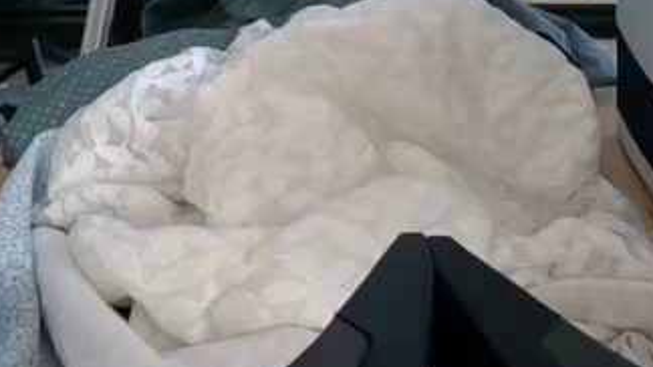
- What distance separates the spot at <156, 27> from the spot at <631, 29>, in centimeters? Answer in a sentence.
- The vector from the spot at <156, 27> to the spot at <631, 29> has a length of 49.4 cm.
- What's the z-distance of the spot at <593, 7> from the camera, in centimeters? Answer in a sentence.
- The depth of the spot at <593, 7> is 76.9 cm.
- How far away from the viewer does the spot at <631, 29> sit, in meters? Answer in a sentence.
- Along the camera's viewing axis, the spot at <631, 29> is 0.378 m out.
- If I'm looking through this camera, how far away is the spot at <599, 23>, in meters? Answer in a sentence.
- Looking through the camera, the spot at <599, 23> is about 0.756 m away.
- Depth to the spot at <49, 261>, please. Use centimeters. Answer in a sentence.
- Seen from the camera, the spot at <49, 261> lies at a depth of 28.4 cm.
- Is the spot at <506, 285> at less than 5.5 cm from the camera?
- nope
